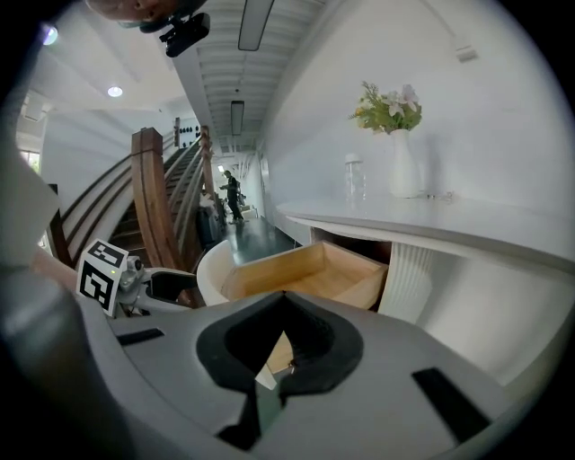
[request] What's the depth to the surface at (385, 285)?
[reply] 214 millimeters
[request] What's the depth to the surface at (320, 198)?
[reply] 1218 millimeters
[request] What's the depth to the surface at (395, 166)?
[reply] 317 millimeters
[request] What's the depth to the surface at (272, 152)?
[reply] 2366 millimeters
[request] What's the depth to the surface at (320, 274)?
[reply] 413 millimeters
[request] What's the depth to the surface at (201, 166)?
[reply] 2205 millimeters
